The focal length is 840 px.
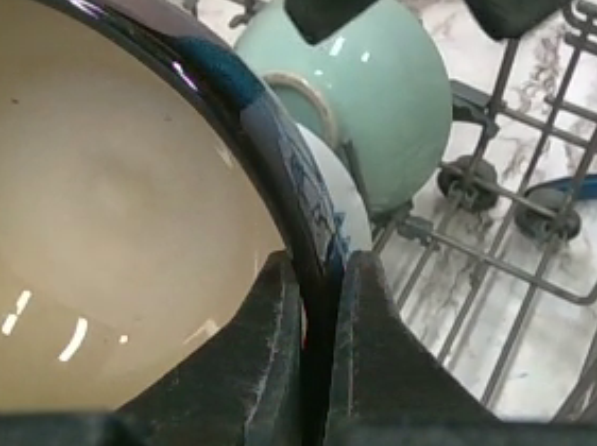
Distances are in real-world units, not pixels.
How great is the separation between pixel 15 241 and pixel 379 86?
0.217 meters

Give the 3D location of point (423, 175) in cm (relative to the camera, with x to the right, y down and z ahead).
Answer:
(6.1, -2.3, 40.1)

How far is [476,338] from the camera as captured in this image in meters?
0.433

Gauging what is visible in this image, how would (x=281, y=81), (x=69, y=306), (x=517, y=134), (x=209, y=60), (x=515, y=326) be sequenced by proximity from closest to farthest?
(x=209, y=60), (x=69, y=306), (x=281, y=81), (x=515, y=326), (x=517, y=134)

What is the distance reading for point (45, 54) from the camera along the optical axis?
5.95 inches

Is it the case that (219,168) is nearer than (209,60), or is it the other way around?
(209,60)

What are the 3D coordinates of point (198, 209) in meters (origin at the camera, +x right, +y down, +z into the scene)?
(-0.019, -0.003, 0.164)

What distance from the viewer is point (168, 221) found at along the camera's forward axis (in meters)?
0.169

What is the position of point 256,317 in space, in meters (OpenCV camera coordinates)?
(-0.005, 0.012, 0.112)

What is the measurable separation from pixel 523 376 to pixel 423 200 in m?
0.115

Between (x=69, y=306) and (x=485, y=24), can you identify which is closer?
(x=485, y=24)

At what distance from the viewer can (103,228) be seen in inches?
6.89

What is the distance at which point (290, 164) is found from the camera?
126 mm

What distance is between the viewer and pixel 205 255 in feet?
0.549

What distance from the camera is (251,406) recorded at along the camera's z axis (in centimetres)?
8.3

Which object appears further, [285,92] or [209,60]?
[285,92]

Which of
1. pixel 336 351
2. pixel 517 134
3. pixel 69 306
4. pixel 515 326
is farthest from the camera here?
pixel 517 134

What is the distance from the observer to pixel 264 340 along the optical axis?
4.07 inches

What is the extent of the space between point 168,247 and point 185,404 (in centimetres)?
8.9

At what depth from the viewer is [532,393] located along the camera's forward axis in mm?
416

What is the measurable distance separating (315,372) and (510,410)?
31.0 cm

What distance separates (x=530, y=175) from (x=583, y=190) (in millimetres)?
50

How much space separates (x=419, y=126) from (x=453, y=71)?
177 mm
